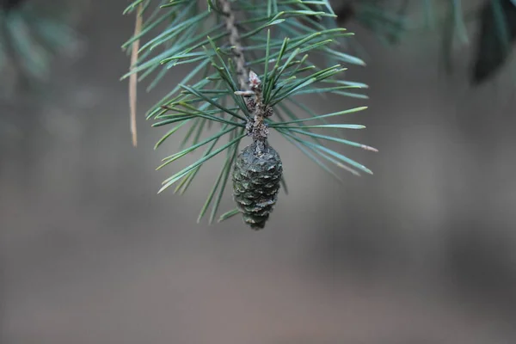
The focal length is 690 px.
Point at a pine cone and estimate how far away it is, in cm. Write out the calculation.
Position in the image: (256, 183)
Opposite edges: (254, 229), (255, 143)
Size in pixels = sqrt((255 - 254)^2 + (229 - 143)^2) = 86 px
True size: about 3.7 cm
Distance from the camera = focal length * true size / size in pixels = 690 * 3.7 / 86 = 29.7 cm
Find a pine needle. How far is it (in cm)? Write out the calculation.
Position in the image: (134, 76)
Opposite edges: (132, 144), (138, 5)
Size in pixels = sqrt((138 - 132)^2 + (144 - 5)^2) = 139 px
True size: about 7.0 cm
Distance from the camera = focal length * true size / size in pixels = 690 * 7.0 / 139 = 34.7 cm
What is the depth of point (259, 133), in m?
0.30
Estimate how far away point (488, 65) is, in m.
0.42
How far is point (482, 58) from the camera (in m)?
0.42
